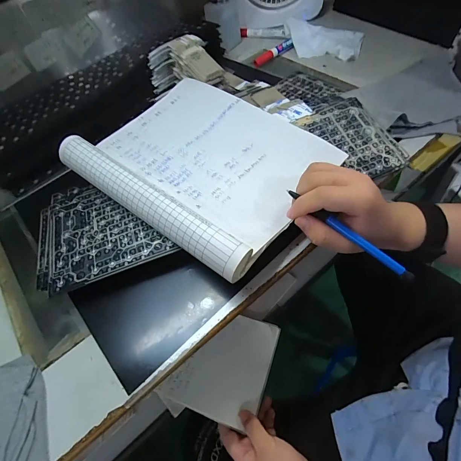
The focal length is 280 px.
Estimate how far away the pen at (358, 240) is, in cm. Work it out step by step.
Edges: (288, 190), (413, 276)
Actual size across the line of sight: about 14.8 cm
Size in the image = sqrt((413 - 288)^2 + (276 - 190)^2) = 152 px
Depth = focal length * actual size / size in the image = 280 * 14.8 / 152 = 27.3 cm
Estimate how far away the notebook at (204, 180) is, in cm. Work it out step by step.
Edges: (63, 140), (248, 271)
Actual size across the line of sight: about 28.9 cm
Size in the image = sqrt((248 - 63)^2 + (271 - 140)^2) = 227 px
Depth = focal length * actual size / size in the image = 280 * 28.9 / 227 = 35.6 cm
